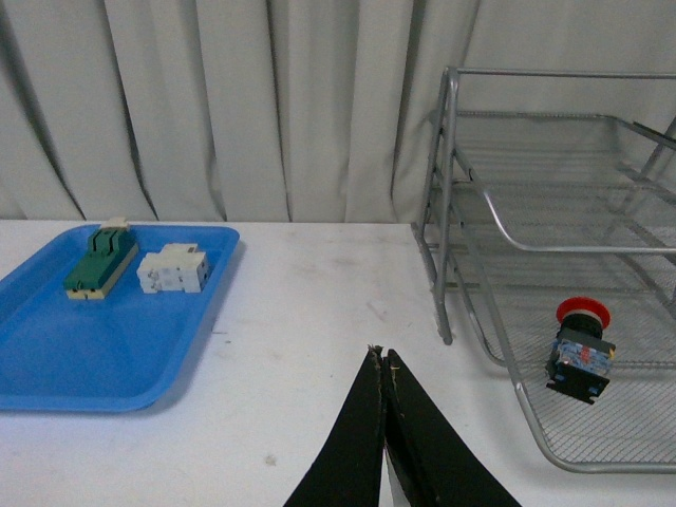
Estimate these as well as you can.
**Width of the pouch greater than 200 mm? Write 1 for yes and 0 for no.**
no pouch in view

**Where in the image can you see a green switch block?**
<100, 261>

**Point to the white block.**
<174, 269>

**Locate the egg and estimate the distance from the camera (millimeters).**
egg not visible

